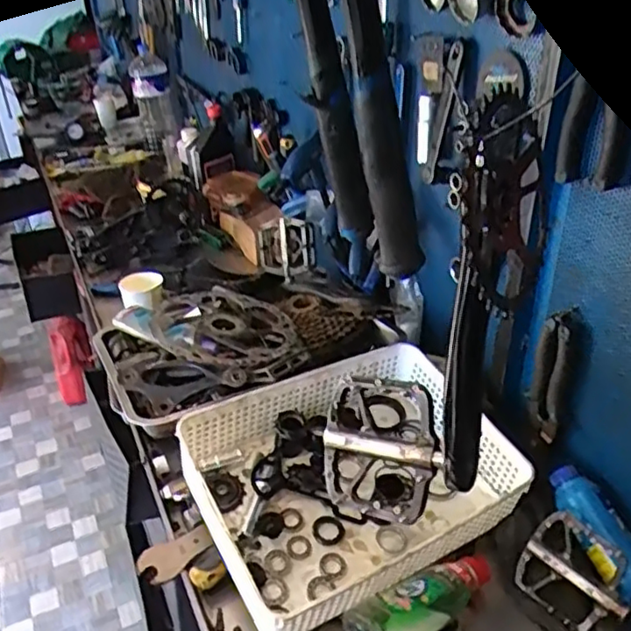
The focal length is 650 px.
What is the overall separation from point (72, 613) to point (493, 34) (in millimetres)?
1561

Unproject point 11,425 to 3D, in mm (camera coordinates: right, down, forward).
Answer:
(-1010, 366, 2147)

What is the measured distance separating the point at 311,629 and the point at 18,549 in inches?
55.58

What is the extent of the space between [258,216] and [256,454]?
614mm

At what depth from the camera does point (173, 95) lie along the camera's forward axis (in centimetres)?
162.4

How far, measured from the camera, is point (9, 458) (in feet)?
6.613

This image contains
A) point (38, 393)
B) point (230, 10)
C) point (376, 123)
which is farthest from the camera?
point (38, 393)

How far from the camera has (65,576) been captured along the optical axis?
165.2 centimetres

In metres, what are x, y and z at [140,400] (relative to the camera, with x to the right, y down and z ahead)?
(-0.221, 0.107, 0.815)

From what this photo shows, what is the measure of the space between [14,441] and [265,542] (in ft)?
5.558

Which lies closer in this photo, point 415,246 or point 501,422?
point 415,246

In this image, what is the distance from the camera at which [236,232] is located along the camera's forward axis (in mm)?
1376

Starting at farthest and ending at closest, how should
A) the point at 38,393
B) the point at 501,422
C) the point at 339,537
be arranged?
1. the point at 38,393
2. the point at 501,422
3. the point at 339,537

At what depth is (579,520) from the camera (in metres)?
0.656

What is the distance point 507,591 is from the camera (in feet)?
2.220

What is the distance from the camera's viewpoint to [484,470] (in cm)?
74.1

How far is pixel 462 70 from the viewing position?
706 millimetres

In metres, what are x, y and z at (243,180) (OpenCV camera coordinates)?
(-0.146, -0.272, 1.307)

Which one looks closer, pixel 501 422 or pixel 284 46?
pixel 501 422

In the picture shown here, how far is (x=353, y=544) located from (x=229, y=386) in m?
0.243

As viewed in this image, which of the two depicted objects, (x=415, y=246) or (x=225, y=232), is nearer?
(x=415, y=246)

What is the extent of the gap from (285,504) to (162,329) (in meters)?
0.302

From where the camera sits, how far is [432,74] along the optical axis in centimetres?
74.9
